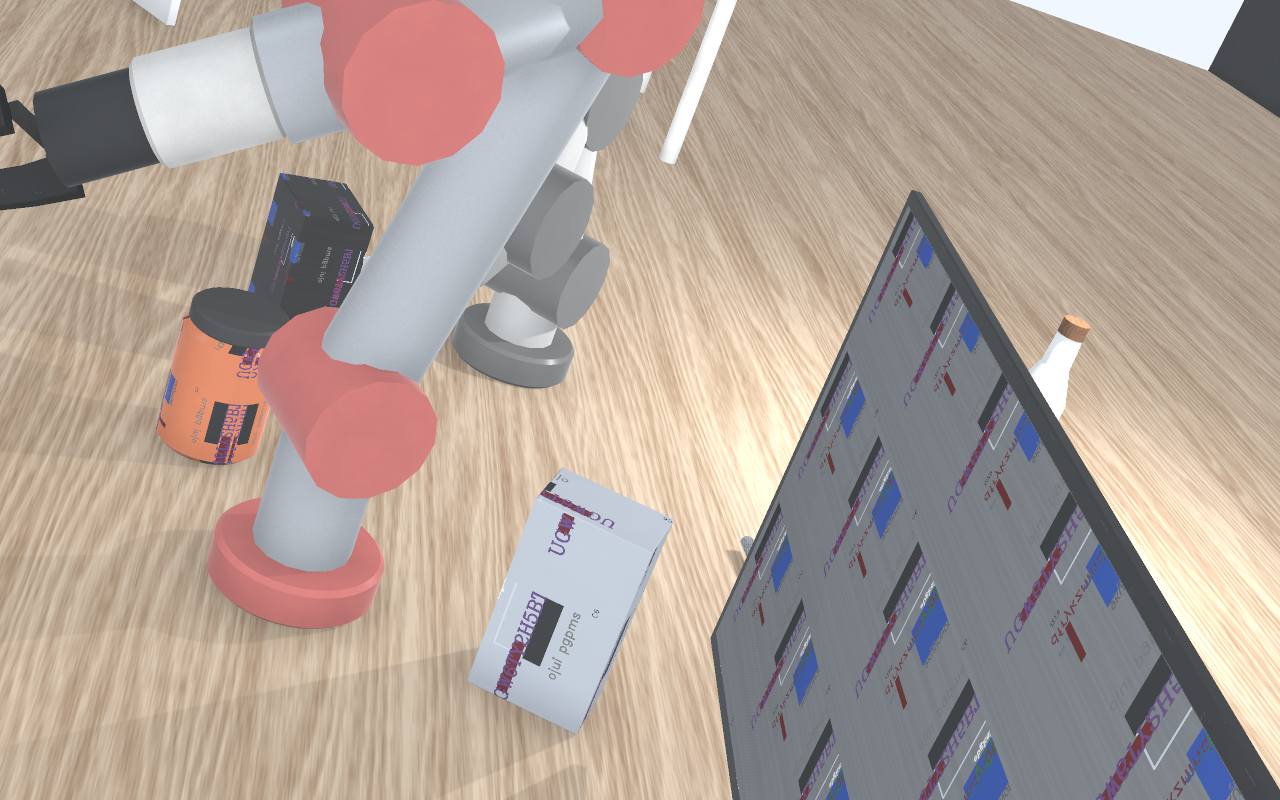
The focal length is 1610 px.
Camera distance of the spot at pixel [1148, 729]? 60.3 cm
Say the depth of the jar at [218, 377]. 128.6 cm
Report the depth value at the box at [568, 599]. 114.4 cm
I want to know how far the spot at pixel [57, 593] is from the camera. 111.7 cm
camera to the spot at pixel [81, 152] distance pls 90.5 cm
